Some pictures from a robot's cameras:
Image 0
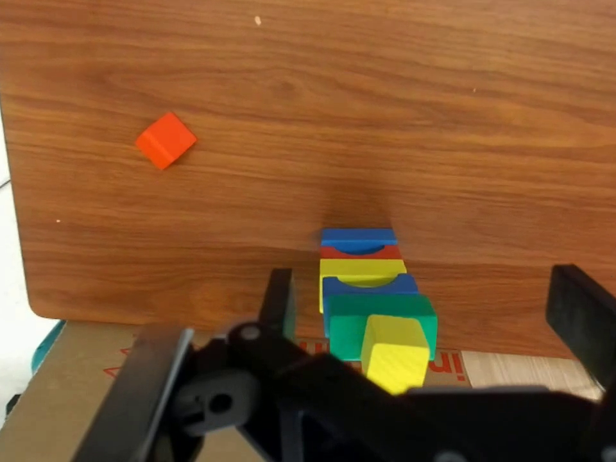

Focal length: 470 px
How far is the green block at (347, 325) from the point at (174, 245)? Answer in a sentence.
It's about 8.1 in.
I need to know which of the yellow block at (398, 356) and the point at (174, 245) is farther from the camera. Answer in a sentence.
The more distant is the point at (174, 245).
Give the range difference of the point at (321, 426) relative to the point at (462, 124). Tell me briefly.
Around -10.7 in, I think.
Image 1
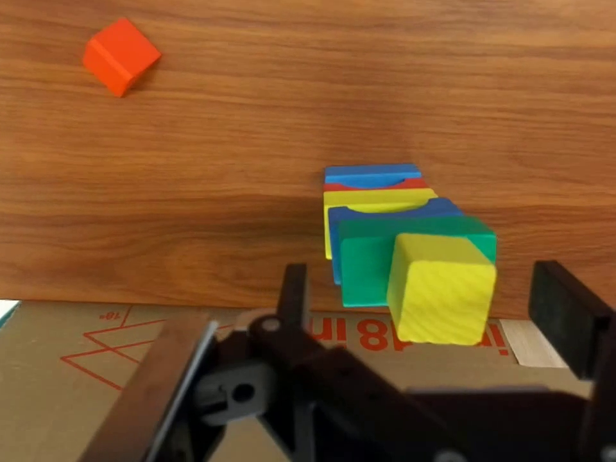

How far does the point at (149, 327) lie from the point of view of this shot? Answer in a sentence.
The point at (149, 327) sits about 14.0 in away.
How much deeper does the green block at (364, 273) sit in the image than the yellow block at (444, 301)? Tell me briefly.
About 1.3 in.
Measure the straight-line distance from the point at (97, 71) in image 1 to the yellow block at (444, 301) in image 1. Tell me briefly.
9.9 in or so.
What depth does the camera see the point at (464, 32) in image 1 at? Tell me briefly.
About 11.1 in from the camera.
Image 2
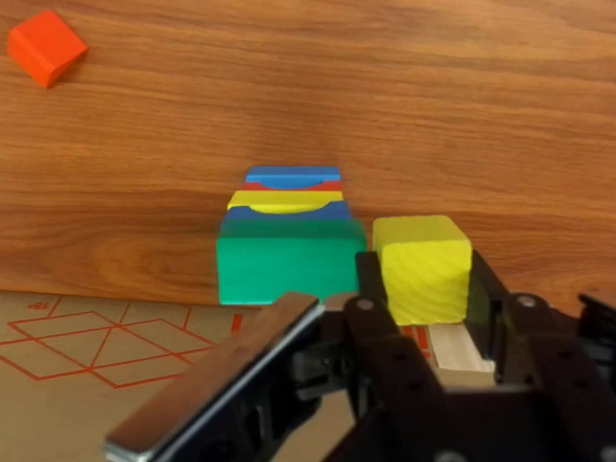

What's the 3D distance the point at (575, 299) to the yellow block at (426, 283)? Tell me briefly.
Roughly 10.4 in in a straight line.
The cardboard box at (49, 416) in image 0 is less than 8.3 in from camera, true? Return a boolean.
False
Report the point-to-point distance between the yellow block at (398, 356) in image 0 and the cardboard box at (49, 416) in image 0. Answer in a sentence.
It's about 11.9 in.
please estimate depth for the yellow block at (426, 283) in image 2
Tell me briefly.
Depth: 6.1 in.
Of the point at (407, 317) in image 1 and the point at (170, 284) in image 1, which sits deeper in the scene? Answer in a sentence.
The farther one is the point at (170, 284) in image 1.
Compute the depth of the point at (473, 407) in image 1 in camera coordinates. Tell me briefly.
3.5 in, roughly.
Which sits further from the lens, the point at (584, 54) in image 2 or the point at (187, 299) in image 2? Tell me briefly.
Probably the point at (187, 299) in image 2.
